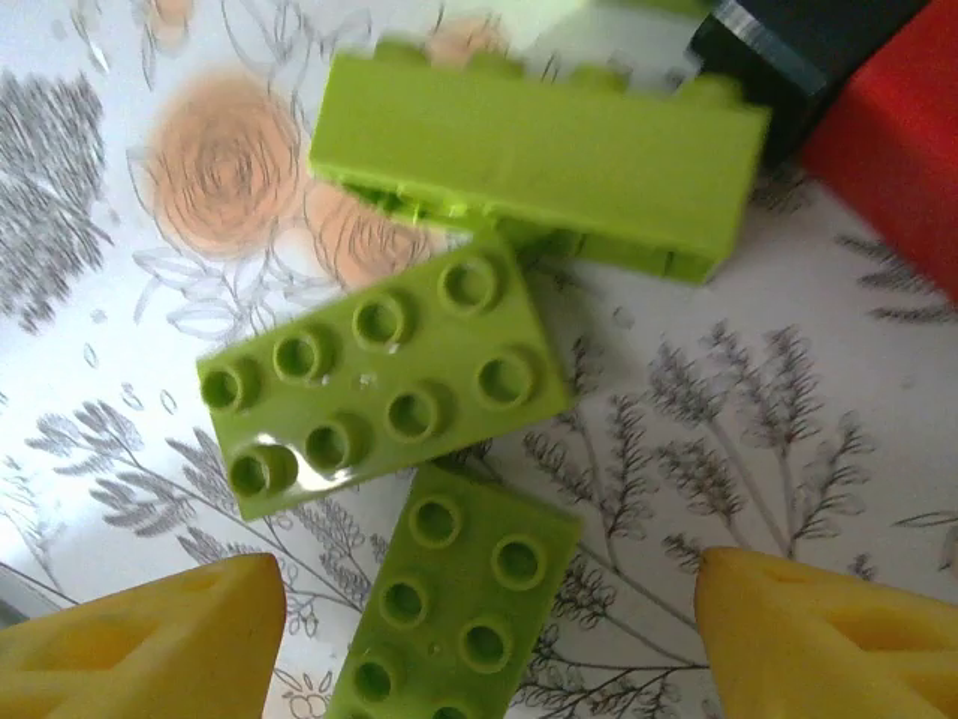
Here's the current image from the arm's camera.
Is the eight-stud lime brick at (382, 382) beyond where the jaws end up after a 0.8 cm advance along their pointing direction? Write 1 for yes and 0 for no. 1
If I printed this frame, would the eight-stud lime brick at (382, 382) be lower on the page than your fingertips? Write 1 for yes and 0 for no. 0
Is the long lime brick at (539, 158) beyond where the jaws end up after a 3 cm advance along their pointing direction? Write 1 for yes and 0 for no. 0
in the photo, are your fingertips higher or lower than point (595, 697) higher
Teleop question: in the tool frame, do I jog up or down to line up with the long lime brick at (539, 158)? up
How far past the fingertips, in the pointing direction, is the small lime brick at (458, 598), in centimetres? 0.6 cm
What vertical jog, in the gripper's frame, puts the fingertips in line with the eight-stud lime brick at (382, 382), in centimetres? up: 2.6 cm
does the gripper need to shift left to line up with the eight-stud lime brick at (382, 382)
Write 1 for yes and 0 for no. 1
